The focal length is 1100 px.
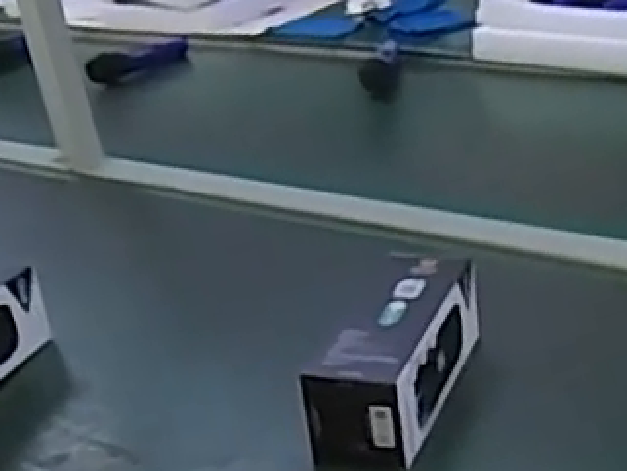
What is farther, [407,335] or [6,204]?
[6,204]

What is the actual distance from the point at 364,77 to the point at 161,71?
1.519 ft

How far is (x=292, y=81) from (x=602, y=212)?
1.713ft

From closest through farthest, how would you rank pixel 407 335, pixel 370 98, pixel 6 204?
pixel 407 335 < pixel 6 204 < pixel 370 98

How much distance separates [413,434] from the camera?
2.543 ft

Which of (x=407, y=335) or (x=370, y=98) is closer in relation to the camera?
(x=407, y=335)

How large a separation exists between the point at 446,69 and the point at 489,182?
18.4cm

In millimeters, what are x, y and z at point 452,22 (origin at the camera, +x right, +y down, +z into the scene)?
(243, -369, 1949)

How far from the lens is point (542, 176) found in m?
1.689

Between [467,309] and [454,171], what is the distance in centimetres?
86.1

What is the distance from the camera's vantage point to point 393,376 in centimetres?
74.6

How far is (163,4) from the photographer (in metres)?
2.192

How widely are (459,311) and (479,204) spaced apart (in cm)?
86.2

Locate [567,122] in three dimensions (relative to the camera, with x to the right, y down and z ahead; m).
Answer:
(0.383, -0.172, 1.660)

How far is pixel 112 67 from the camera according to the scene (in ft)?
6.320

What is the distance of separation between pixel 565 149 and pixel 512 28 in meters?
0.197

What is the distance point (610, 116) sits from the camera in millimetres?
1628

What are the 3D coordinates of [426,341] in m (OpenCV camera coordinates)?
(0.083, 0.077, 0.802)

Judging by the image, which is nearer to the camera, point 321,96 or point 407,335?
point 407,335

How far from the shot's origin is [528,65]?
65.55 inches

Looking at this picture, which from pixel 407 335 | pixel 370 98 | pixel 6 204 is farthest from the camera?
pixel 370 98

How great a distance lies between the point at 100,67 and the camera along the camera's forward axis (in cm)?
192.6

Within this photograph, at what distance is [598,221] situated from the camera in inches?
65.60
